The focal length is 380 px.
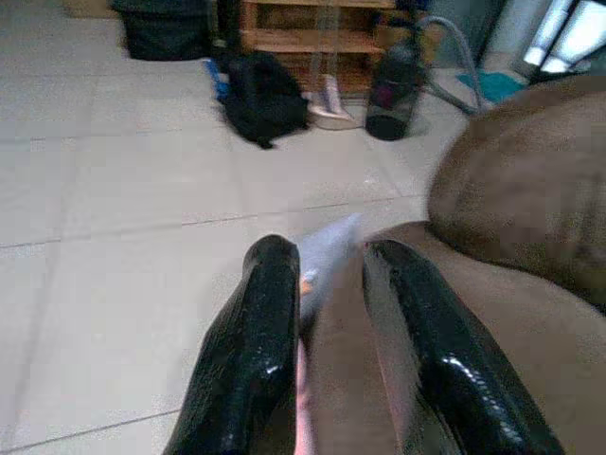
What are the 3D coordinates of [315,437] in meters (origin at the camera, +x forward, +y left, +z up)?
(0.478, -0.015, -0.267)

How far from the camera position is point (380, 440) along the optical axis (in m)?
0.449

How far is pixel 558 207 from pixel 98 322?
0.969m

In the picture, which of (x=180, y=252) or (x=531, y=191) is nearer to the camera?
(x=531, y=191)

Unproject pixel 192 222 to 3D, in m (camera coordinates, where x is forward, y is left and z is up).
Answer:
(1.146, 0.334, 0.006)

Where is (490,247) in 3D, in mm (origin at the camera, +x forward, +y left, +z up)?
(648, -316, -40)

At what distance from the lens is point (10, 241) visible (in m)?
1.045

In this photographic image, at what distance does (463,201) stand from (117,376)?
0.781 metres

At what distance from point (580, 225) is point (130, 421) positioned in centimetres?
88.2

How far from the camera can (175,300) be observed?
0.959 meters

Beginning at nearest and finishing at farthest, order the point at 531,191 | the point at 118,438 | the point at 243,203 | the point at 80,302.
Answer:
the point at 531,191 < the point at 118,438 < the point at 80,302 < the point at 243,203

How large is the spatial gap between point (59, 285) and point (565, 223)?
110.2 cm

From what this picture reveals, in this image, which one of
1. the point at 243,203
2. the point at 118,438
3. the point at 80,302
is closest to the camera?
the point at 118,438

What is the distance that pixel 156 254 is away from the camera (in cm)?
105.5

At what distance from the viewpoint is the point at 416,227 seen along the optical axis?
71.8 cm

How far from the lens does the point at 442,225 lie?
66.4 cm

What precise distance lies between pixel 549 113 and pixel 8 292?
1.199 meters

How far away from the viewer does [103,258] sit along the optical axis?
103.2 cm

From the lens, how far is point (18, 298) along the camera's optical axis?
0.932 meters

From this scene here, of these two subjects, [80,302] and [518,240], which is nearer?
[518,240]

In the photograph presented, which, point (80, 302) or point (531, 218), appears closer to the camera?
point (531, 218)

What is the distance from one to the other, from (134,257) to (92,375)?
1.063 feet

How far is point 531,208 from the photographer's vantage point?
589mm
